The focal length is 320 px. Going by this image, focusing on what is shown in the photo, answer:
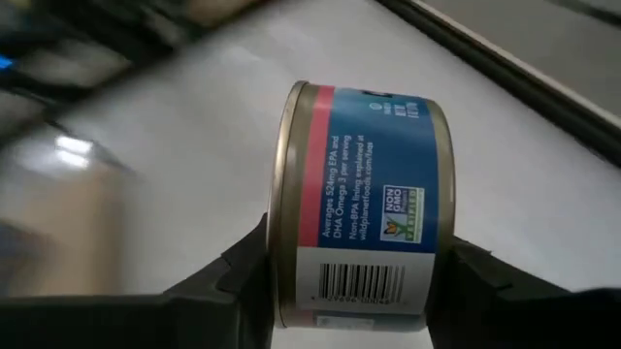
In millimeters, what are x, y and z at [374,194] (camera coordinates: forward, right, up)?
(75, 14, -4)

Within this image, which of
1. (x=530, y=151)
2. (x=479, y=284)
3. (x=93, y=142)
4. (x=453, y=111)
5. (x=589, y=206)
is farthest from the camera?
(x=93, y=142)

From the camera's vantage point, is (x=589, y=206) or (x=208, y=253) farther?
(x=208, y=253)

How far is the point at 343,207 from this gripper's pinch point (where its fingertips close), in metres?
0.04

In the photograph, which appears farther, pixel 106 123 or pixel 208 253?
pixel 106 123

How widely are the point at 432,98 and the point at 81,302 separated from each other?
1.208 feet

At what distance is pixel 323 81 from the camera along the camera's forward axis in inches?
16.34

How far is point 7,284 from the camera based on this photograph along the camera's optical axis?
11.89 inches

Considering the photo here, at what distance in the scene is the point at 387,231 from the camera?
0.245 ft

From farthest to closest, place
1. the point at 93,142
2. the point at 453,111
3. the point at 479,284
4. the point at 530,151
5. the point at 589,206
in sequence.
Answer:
1. the point at 93,142
2. the point at 453,111
3. the point at 530,151
4. the point at 589,206
5. the point at 479,284

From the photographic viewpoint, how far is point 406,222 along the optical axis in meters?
0.07

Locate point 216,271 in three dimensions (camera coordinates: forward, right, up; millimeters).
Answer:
(68, -21, -21)

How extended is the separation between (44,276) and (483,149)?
0.43m

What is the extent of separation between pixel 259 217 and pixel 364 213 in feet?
0.87

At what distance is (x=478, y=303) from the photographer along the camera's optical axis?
0.06 metres

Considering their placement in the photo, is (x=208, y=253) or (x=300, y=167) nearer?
(x=300, y=167)

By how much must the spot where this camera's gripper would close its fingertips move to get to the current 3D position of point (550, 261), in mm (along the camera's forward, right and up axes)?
(127, 168, -45)

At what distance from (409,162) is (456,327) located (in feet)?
0.13

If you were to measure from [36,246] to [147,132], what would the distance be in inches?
7.70

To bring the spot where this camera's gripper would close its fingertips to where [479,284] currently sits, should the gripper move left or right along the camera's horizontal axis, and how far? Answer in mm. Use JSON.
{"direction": "right", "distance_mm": 23}

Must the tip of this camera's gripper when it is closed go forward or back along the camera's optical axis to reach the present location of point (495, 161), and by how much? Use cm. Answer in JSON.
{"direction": "forward", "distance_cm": 18.2}

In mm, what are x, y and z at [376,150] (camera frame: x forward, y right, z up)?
(78, 16, 6)

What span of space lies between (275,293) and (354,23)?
0.47 meters

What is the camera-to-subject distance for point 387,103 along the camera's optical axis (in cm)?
8.9

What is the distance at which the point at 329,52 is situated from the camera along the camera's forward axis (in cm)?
44.4

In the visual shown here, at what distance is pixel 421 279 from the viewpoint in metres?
0.08

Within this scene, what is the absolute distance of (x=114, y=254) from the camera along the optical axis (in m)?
0.35
